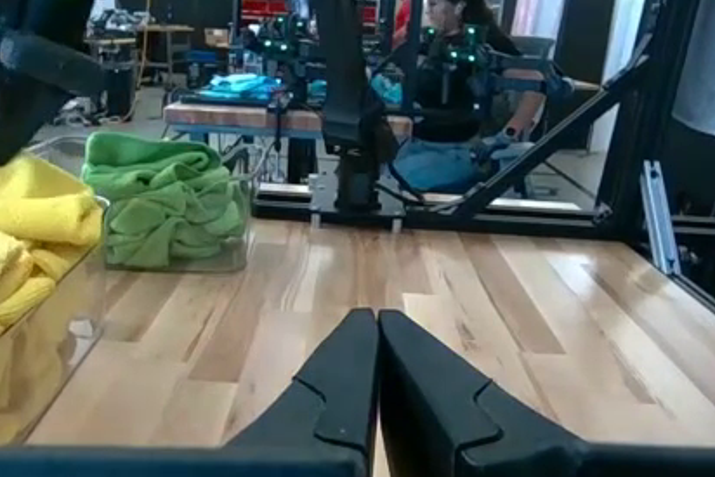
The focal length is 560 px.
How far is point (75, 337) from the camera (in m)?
0.453
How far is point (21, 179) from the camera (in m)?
0.384
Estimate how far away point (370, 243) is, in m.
0.704
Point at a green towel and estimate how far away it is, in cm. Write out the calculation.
Location: (177, 212)
Endpoints: (155, 268), (171, 142)
Size in pixels = √((171 - 155)² + (268 - 142)²) = 127 px
Actual size ≈ 13.5 cm
Depth = focal length · actual size / size in pixels = 560 · 13.5 / 127 = 59.5 cm
